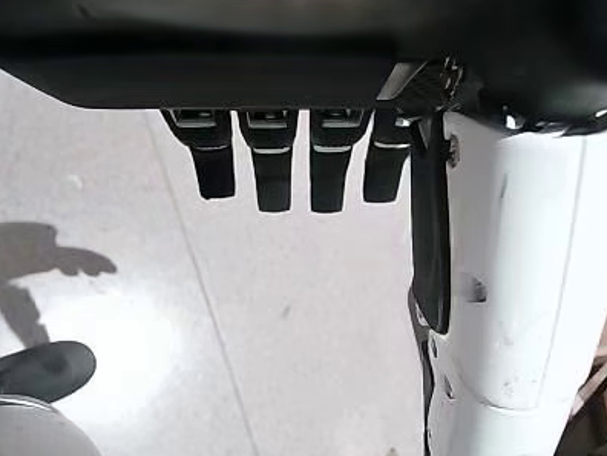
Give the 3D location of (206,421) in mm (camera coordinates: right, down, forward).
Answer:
(-138, 274, 700)

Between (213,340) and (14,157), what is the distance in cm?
34.9

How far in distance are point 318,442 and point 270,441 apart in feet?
0.30

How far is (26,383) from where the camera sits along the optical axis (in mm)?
581

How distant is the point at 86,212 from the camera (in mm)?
645

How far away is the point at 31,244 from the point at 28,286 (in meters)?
0.05

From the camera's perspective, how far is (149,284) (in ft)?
2.23

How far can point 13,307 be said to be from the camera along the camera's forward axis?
0.59 meters

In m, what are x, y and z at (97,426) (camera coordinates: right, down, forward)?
(-0.261, 0.251, 0.627)

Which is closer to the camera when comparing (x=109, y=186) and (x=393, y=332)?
(x=109, y=186)

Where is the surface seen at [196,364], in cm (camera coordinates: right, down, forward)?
(-15.1, 19.4, 70.2)

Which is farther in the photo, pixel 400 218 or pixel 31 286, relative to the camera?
pixel 400 218

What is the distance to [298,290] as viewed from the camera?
2.637 ft

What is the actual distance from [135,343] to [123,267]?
0.332ft

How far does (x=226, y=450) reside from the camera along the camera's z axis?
0.71 m

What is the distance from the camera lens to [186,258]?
0.71 metres

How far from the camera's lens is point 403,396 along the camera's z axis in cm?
91.6

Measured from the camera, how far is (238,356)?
0.74 metres

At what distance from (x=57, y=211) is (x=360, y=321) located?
20.09 inches

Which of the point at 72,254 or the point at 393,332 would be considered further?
the point at 393,332

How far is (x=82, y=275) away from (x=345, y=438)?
499mm
